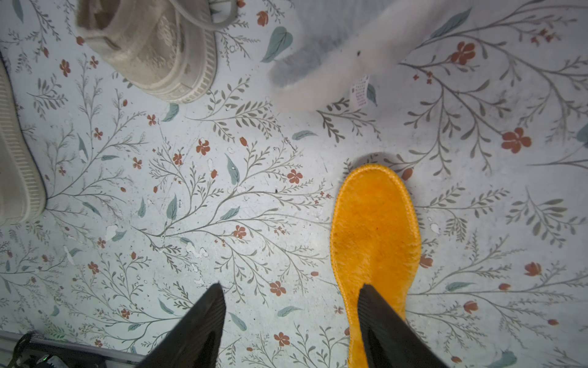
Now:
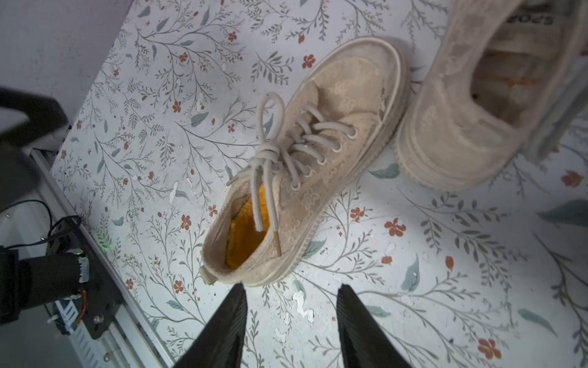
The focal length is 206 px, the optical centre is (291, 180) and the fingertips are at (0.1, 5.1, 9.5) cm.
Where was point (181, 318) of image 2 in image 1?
[143, 330]
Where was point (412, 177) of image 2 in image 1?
[186, 100]
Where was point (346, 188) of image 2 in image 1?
[159, 146]
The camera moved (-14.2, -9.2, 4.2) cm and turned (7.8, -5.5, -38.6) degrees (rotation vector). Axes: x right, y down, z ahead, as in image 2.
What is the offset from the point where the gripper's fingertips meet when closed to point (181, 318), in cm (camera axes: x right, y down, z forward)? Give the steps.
In image 1: (143, 330)
Lens distortion: small, but non-square pixels can throw off triangulation
Estimated depth: about 26.3 cm
Right of the camera: about -14.1 cm
Down from the camera: about 16.5 cm
Offset = (right, down, depth) - fingertips = (-14.1, 16.5, 26.3) - (0.1, 5.1, 9.5) = (-14.2, 11.4, 16.8) cm
If I closed now, would that point be between the fingertips? no
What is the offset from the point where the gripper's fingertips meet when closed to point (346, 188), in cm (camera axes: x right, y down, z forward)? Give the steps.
In image 1: (159, 146)
Lens distortion: small
Without the rotation = (159, 146) rotated by (-7.8, 5.5, 38.6) degrees = (225, 111)
Shift in x = 225 - 346 = -121 px
Pixels from centre = 225 - 291 = -66 px
Depth = (focal length * move right - pixels from centre * move ahead) / shift = (206 * (-14.2) - (-66) * 4.2) / (-121) = (-2925.2 - (-277.2)) / (-121) = -2648 / (-121) = 21.9 cm
Right of the camera = (x - centre x) * depth / focal length = (346 - 291) * 21.9 / 206 = 5.8 cm
Down from the camera = (y - centre y) * depth / focal length = (188 - 180) * 21.9 / 206 = 0.9 cm
Offset = (right, down, depth) - fingertips = (5.8, 0.9, 21.9) - (0.1, 5.1, 9.5) = (5.7, -4.2, 12.4) cm
If I closed now, would that point be between the fingertips? no
